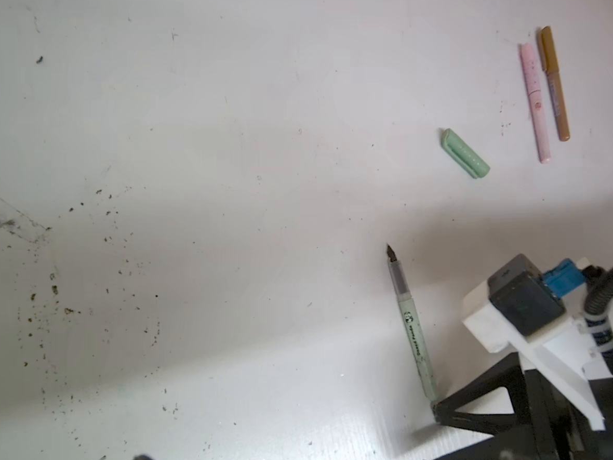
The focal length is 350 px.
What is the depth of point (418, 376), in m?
0.29
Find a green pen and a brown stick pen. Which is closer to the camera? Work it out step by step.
Green pen: at (411, 323), depth ≈ 29.5 cm
Brown stick pen: at (546, 43), depth ≈ 43.2 cm
Compare the depths: 29.5 < 43.2
Closer to the camera: green pen
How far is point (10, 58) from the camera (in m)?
0.21
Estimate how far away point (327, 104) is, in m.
0.30
